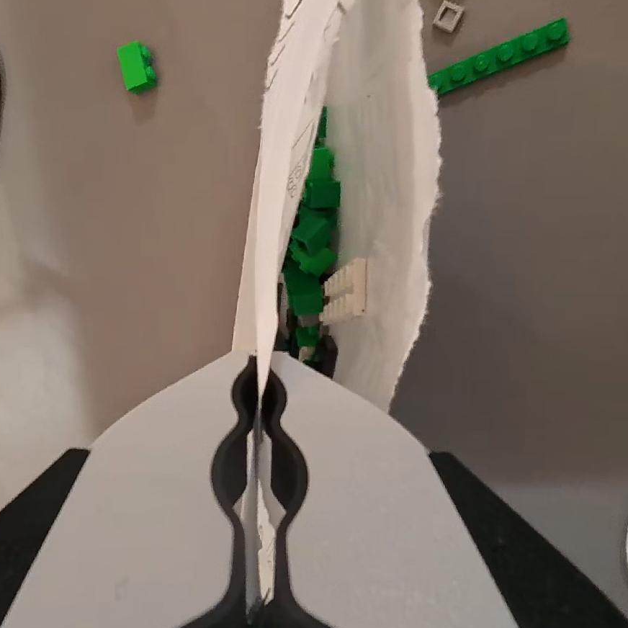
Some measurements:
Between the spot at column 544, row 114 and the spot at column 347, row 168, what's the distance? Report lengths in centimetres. around 11.9 centimetres
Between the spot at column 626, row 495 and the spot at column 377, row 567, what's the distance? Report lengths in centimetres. around 20.1 centimetres
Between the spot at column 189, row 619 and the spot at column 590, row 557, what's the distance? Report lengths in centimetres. around 22.5 centimetres
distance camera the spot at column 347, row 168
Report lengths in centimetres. around 14.3 centimetres
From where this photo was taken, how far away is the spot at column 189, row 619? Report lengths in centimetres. around 6.3 centimetres
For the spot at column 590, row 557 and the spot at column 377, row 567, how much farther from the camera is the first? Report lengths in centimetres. around 16.4 centimetres
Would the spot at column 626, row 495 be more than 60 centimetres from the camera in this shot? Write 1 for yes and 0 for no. 0
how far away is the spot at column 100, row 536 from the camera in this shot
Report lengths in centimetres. around 7.3 centimetres
